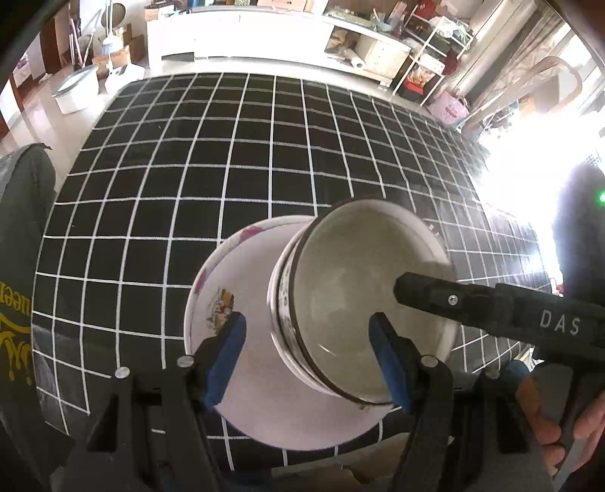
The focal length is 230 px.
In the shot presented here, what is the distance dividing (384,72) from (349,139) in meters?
1.652

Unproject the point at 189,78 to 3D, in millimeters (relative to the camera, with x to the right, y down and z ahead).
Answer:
(-197, -295, 268)

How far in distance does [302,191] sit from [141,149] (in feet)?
0.657

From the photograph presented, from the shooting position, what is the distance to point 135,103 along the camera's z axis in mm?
220

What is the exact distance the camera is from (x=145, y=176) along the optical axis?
0.623 ft

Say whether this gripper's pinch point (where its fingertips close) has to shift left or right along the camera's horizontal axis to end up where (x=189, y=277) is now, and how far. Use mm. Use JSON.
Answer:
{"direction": "left", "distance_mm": 96}

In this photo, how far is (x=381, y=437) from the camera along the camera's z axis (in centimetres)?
15.9

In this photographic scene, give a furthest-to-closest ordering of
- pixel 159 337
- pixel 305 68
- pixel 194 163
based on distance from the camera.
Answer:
1. pixel 305 68
2. pixel 194 163
3. pixel 159 337

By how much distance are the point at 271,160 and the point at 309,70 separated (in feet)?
4.789

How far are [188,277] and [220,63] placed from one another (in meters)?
1.532

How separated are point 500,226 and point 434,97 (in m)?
1.755

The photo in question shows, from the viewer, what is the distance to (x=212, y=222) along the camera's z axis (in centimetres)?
19.5

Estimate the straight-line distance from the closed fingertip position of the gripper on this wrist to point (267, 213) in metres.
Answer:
0.116

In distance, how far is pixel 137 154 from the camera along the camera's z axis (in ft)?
0.641

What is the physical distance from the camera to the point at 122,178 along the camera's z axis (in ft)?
0.592

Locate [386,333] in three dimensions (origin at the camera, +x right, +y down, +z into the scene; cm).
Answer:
(3.4, 3.4, 9.0)

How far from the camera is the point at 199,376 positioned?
6.6 cm

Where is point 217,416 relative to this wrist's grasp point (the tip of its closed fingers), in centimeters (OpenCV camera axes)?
(-6.9, 9.1, 0.6)

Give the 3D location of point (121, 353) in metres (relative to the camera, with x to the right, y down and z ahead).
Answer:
(-0.151, 0.081, 0.129)

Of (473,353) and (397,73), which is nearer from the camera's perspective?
(473,353)

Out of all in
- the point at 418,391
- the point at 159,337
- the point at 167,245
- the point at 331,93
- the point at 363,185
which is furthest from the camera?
the point at 331,93

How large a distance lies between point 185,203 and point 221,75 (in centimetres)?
27.5

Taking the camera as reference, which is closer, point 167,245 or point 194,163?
point 167,245

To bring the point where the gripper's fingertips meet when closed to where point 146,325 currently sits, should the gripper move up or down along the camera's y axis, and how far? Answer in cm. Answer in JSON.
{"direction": "down", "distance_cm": 2.3}

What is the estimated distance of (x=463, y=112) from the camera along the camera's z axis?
4.299 feet

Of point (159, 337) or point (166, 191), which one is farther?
point (166, 191)

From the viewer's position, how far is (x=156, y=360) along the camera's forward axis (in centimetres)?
13.9
